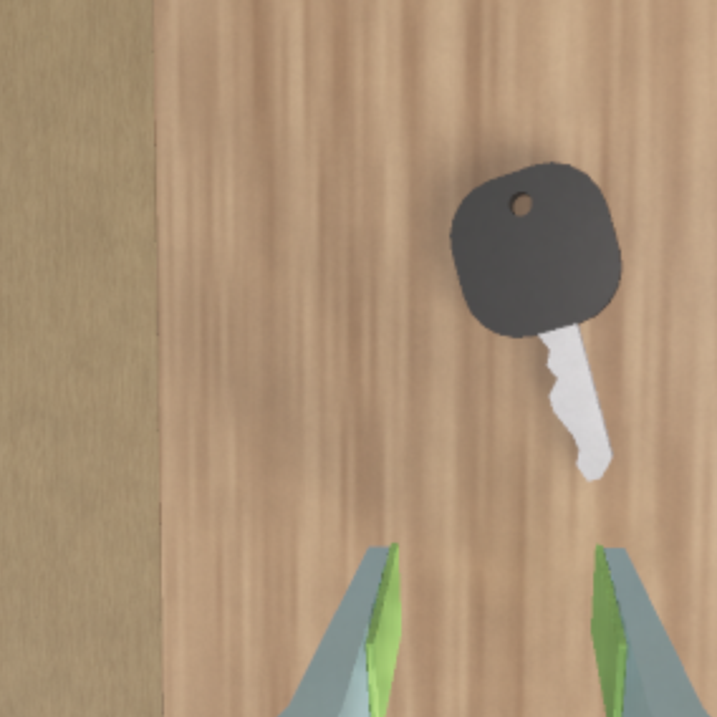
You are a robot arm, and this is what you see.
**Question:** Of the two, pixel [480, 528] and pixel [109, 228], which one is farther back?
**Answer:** Pixel [109, 228]

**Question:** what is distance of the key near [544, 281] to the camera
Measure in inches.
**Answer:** Roughly 4.7in

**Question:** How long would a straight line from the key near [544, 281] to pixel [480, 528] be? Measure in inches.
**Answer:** Roughly 1.8in

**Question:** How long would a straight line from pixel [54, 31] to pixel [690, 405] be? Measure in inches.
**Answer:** Roughly 59.0in

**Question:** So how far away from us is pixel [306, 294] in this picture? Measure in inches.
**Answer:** Roughly 5.6in

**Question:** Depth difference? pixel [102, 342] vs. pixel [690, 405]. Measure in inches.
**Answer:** Roughly 49.4in

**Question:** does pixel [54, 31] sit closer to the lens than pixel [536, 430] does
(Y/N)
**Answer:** N

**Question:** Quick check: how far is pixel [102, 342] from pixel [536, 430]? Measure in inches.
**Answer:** Roughly 52.2in

